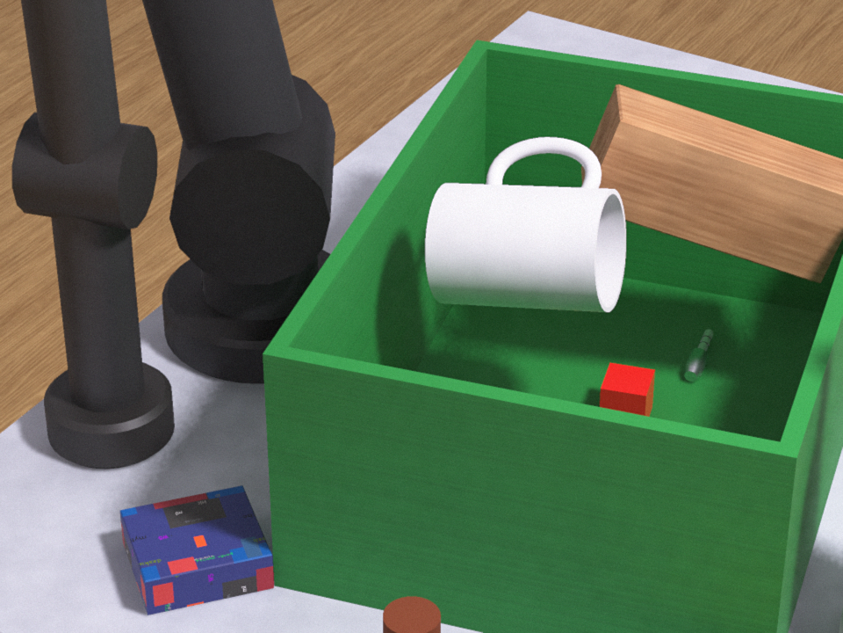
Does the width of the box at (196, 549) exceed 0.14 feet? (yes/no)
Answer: yes
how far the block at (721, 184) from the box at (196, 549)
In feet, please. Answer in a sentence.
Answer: As the crow flies, the block at (721, 184) to the box at (196, 549) is 1.3 feet.
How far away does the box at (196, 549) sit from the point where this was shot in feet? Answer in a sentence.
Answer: The camera is separated from the box at (196, 549) by 4.4 feet.
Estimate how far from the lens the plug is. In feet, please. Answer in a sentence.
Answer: The estimated depth of the plug from the camera is 5.0 feet.
